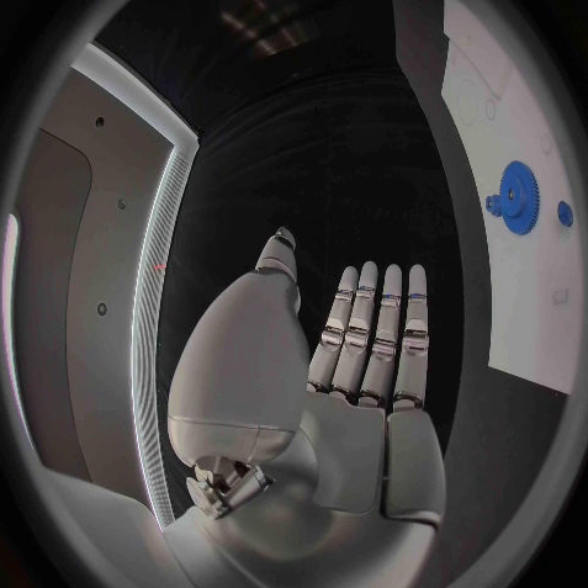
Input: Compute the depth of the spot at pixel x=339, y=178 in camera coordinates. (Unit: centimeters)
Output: 51 cm
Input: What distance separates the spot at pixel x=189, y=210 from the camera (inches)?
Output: 35 in
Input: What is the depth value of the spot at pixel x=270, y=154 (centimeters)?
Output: 66 cm
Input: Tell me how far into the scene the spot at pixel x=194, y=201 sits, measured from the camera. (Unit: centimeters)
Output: 87 cm
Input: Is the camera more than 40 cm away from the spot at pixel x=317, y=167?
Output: Yes
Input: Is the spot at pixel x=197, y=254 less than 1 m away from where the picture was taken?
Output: Yes
